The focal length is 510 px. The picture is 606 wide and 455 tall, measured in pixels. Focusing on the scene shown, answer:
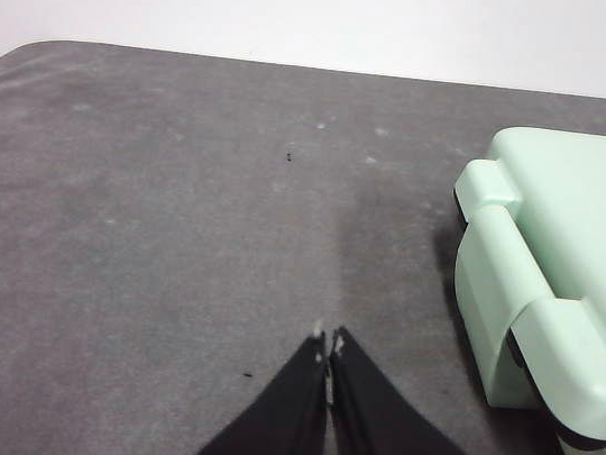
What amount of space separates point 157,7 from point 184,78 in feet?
0.386

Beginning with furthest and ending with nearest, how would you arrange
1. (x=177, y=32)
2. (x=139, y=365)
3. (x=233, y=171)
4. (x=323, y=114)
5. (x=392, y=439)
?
1. (x=177, y=32)
2. (x=323, y=114)
3. (x=233, y=171)
4. (x=139, y=365)
5. (x=392, y=439)

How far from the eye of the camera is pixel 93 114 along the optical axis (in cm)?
49.4

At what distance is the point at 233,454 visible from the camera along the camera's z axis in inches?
2.90

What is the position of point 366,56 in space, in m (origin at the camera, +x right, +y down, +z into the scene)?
(0.084, -0.225, 0.668)

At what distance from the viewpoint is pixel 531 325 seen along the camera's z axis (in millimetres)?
200

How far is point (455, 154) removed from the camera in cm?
49.3

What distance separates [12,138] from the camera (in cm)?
43.8

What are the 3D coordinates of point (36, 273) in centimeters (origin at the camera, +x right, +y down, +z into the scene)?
(-15.4, 2.7, 30.5)

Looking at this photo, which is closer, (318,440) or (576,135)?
(318,440)

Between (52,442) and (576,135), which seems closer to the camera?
(52,442)

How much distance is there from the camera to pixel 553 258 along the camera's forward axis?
8.97 inches

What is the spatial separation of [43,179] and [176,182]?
0.311 feet

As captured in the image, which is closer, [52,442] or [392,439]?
[392,439]

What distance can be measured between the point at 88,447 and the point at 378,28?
1.904 feet

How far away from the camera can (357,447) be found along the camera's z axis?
0.085 metres

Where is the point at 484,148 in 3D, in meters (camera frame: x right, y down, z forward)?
(0.184, -0.080, 0.510)

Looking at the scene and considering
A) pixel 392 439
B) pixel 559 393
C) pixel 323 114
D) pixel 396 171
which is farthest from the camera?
pixel 323 114

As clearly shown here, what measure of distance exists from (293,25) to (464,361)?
0.511 metres

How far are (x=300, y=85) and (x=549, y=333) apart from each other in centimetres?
48.7

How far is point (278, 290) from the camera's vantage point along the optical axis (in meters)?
0.309

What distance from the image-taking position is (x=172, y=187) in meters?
0.396

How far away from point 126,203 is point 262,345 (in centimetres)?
16.4
